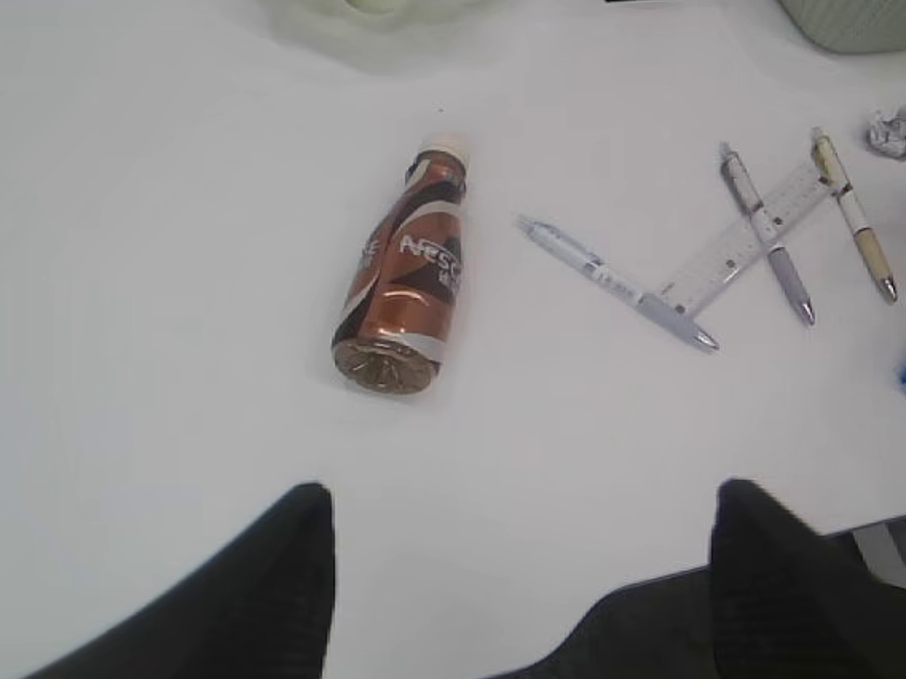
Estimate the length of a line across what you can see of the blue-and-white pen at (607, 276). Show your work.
True size ≈ 15.1 cm
Endpoints: (518, 217), (717, 350)
Size in the image = √((717 - 518)² + (350 - 217)²) = 239 px
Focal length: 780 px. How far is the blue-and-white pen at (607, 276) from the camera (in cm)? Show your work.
Depth = focal length × true size / size in the image = 780 × 15.1 / 239 = 49.3 cm
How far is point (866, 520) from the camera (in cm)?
45.0
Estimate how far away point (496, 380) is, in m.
0.454
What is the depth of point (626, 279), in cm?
49.1
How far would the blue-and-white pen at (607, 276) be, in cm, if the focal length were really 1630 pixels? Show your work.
Depth = focal length × true size / size in the image = 1630 × 15.1 / 239 = 103.0 cm
